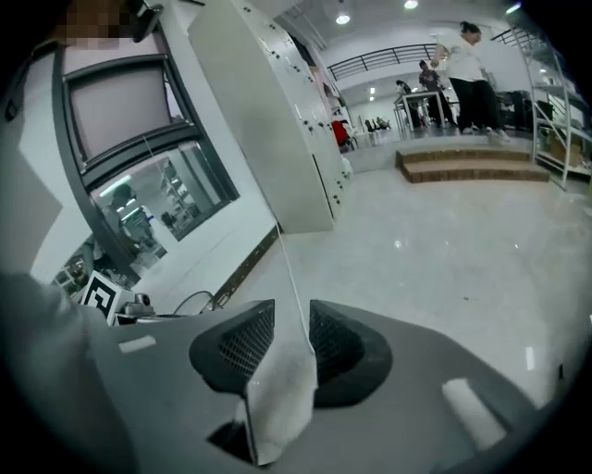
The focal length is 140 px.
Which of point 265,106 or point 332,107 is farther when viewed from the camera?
point 332,107

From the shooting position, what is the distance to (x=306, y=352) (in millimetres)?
377

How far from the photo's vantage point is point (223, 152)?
2.841ft

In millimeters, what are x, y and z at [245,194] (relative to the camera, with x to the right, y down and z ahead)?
(-375, -288, 1035)

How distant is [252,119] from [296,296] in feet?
3.051

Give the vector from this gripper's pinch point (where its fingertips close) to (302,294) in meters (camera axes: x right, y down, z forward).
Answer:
(0.042, 0.222, 0.473)

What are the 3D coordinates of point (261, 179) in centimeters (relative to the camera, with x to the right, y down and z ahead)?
(-21.0, -34.1, 85.8)

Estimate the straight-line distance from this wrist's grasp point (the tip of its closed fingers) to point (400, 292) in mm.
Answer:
518

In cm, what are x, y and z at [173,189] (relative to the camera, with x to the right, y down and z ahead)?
(-88.8, -31.5, 82.0)

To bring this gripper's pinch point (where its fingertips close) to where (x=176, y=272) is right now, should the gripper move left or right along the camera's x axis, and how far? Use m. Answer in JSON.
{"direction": "left", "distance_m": 0.536}

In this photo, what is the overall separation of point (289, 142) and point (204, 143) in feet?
2.378

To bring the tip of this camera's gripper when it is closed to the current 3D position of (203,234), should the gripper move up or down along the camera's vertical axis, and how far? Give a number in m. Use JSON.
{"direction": "up", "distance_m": 0.039}

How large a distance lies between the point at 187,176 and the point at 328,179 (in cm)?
106.9

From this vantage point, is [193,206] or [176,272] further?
[193,206]

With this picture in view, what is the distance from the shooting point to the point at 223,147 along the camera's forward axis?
84.1 cm

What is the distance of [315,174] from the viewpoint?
716 millimetres

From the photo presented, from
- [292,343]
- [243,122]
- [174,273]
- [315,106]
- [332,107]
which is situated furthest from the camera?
[332,107]

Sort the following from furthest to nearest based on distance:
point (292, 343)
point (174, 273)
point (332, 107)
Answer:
point (332, 107)
point (174, 273)
point (292, 343)

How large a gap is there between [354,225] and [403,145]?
1.326m

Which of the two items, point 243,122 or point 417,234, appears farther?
point 243,122

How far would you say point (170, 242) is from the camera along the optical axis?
582 mm

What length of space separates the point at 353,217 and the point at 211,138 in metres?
1.171

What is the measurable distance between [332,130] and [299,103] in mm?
661

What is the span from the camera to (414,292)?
37.9cm

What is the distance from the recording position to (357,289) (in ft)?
1.632

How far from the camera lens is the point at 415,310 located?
1.091 feet

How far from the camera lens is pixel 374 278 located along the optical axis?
1.650 ft
